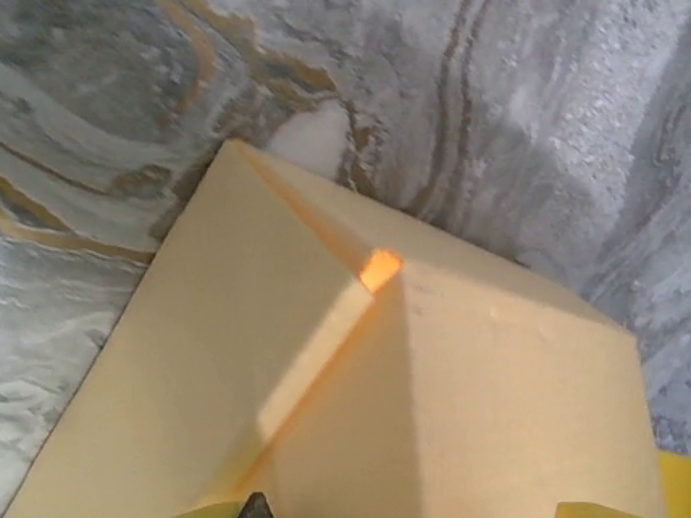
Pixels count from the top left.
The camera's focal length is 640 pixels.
distance from camera to pixel (325, 226): 95 mm
depth at pixel (67, 110): 94 mm
the paper box seen at (502, 378) camera distance: 108 mm
pixel (601, 291) or pixel (296, 215) in front: pixel (296, 215)
pixel (147, 8) distance from viewpoint: 92 mm
viewer distance to pixel (441, 4): 123 mm
